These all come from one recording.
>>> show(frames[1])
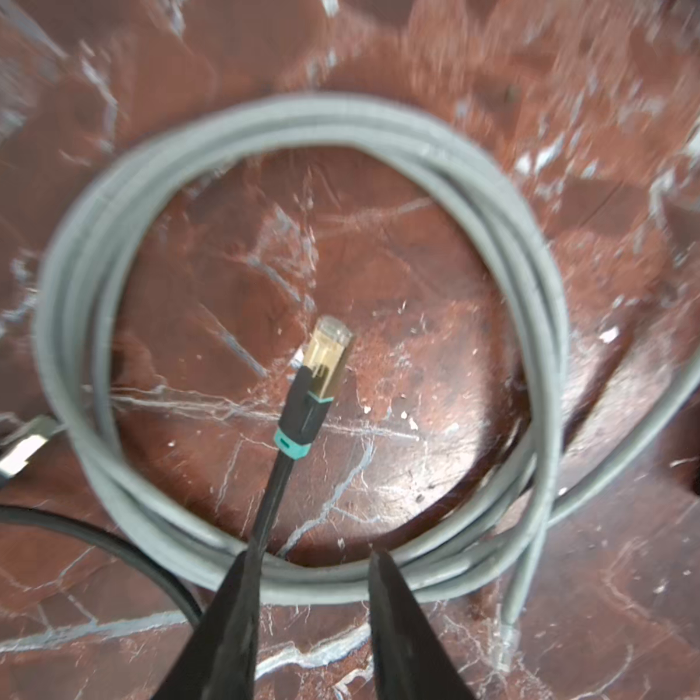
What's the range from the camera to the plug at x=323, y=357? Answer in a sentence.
It's roughly 118 mm from the lens.
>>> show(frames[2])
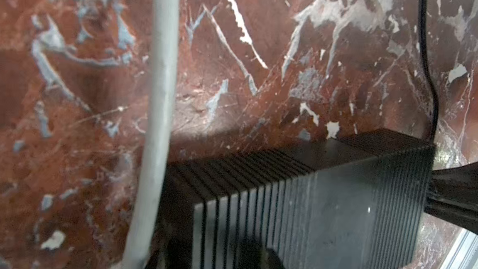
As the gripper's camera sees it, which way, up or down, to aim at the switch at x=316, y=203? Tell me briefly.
Up, in the camera frame.
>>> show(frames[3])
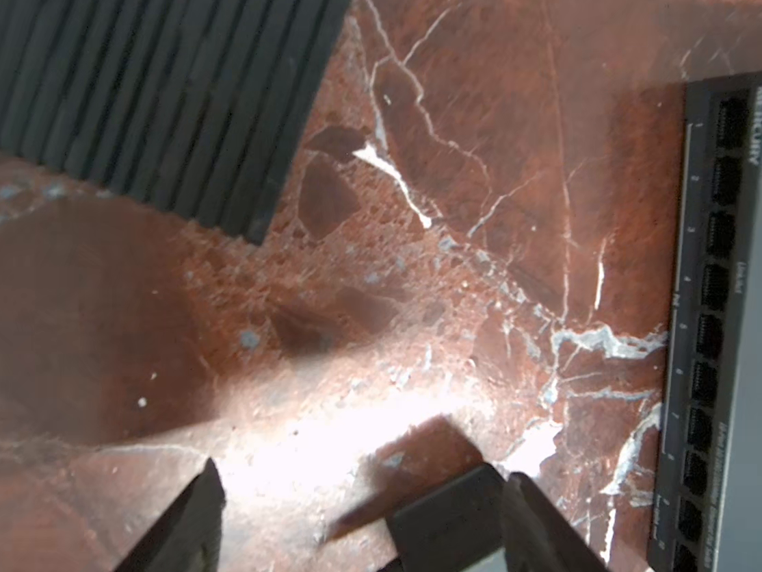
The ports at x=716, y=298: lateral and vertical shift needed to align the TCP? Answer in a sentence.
Correction is 107 mm to the right and 11 mm up.
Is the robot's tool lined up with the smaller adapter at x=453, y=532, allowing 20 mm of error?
No.
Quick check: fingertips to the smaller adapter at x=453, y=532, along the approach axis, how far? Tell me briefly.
Roughly 13 mm ahead of the tips.
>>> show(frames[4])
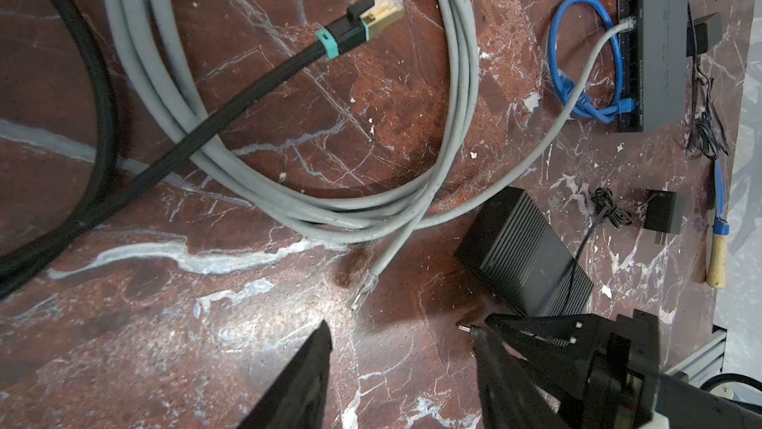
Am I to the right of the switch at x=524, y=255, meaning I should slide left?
No.
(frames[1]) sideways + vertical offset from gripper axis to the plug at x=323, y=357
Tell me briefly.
About 4 mm to the right and 33 mm up.
